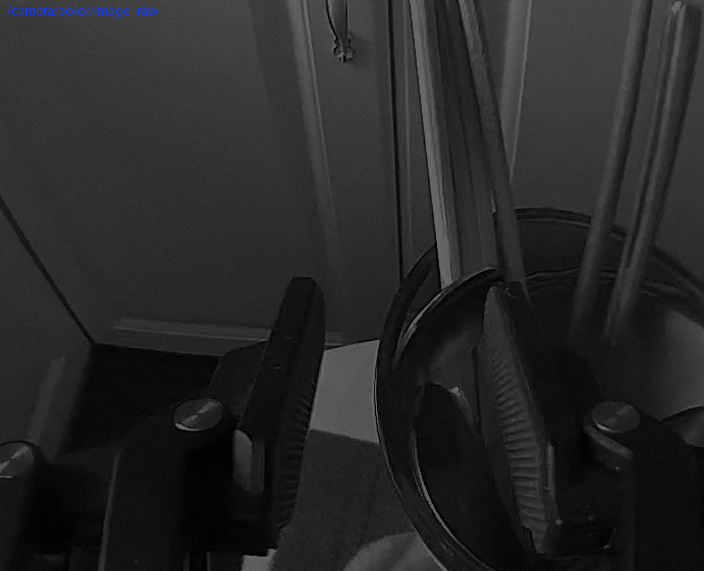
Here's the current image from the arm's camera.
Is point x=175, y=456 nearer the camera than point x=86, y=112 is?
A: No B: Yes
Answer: B
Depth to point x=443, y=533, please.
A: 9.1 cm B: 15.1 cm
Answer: B
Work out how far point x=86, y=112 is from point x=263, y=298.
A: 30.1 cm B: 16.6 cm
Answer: A
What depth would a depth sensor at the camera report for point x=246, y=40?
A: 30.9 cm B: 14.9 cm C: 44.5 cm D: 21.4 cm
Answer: C
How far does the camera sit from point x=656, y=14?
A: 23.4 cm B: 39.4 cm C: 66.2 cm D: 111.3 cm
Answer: B
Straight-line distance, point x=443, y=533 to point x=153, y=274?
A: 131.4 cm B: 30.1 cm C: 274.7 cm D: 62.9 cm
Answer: D
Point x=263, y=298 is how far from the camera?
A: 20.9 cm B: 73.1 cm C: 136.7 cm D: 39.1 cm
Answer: B
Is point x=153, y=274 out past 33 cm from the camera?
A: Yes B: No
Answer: A
